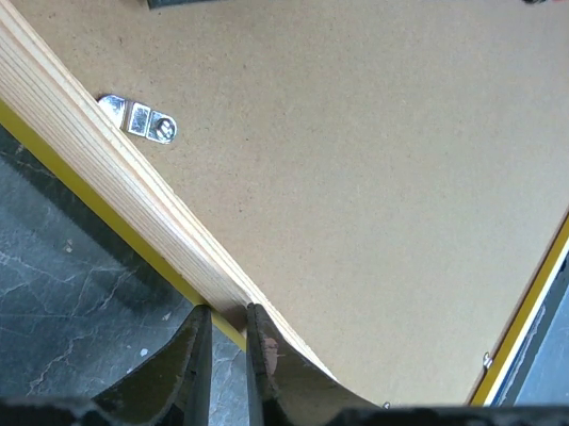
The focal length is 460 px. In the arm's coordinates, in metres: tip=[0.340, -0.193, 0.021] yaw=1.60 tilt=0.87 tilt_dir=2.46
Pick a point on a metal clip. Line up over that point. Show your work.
Metal clip: pixel (151, 125)
Going straight down, the gripper lands at: (227, 314)
Error right in the image ~ -0.020 m
Error up in the image ~ 0.059 m
Image right, in the arm's axes = (cos(yaw), sin(yaw)) = (cos(1.60), sin(1.60)) = (-0.029, 1.000)
Image up, in the arm's axes = (-sin(yaw), cos(yaw)) = (-1.000, -0.029)
Move = error right * image right + error up * image up = -0.020 * (-0.029, 1.000) + 0.059 * (-1.000, -0.029) = (-0.058, -0.022) m
Target = tip + move = (0.340, -0.193) + (-0.058, -0.022) = (0.282, -0.215) m
Distance to move = sqrt((-0.058)**2 + (-0.022)**2) = 0.062 m
Lined up before moving (within 0.02 m)? 0.062 >= 0.02, so no
